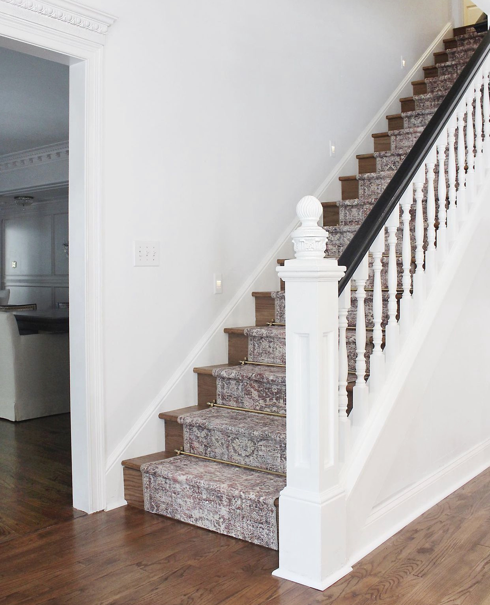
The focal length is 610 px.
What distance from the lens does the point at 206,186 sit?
10.7 ft

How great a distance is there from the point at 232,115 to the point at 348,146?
1356 mm

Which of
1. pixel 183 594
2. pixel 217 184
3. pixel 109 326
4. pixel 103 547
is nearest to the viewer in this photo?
pixel 183 594

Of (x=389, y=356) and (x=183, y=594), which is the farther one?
(x=389, y=356)

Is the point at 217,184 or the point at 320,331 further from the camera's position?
the point at 217,184

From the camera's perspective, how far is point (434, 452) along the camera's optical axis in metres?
2.93

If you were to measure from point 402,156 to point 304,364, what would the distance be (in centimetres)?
264

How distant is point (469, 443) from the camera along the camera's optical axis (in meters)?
3.30

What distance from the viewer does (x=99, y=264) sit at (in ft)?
8.89

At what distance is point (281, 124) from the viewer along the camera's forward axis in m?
3.80

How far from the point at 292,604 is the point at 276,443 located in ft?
2.47

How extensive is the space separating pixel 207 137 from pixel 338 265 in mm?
1386

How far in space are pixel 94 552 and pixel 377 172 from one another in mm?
3140

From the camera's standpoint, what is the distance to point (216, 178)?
3.32 metres

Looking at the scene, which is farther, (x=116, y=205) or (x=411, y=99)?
(x=411, y=99)

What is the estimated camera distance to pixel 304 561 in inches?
82.9

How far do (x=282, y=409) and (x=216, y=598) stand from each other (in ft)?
3.53

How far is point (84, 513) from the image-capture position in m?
2.70

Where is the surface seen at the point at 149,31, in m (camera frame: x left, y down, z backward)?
(0.46, -1.30, -2.94)

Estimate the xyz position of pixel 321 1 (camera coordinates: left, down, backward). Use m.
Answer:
(-0.52, -2.03, -4.14)

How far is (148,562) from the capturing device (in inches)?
87.2

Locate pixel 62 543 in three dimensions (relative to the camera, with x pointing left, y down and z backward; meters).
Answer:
(0.71, 0.94, -2.38)

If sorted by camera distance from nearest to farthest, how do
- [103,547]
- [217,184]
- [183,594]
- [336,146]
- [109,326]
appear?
[183,594] < [103,547] < [109,326] < [217,184] < [336,146]
